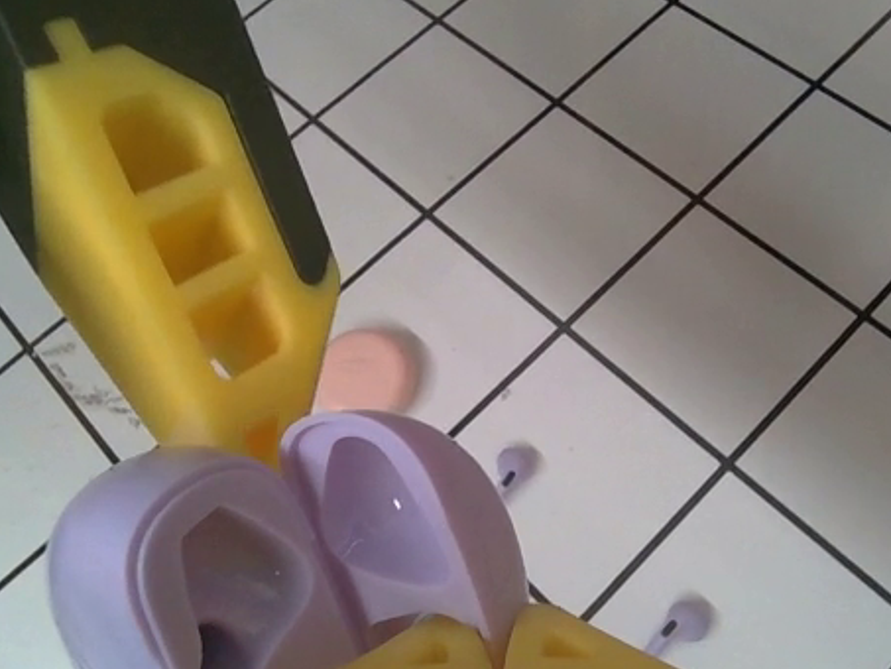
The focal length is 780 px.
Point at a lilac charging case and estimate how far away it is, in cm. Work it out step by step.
Location: (217, 579)
Endpoints: (66, 644), (498, 496)
Apparent size = √((498 − 66)² + (644 − 496)²) = 457 px
Real size ≈ 5.0 cm
Depth = focal length × real size ÷ apparent size = 780 × 5.0 ÷ 457 = 8.5 cm
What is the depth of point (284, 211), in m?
0.099
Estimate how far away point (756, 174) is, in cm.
40.2
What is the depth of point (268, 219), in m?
0.098
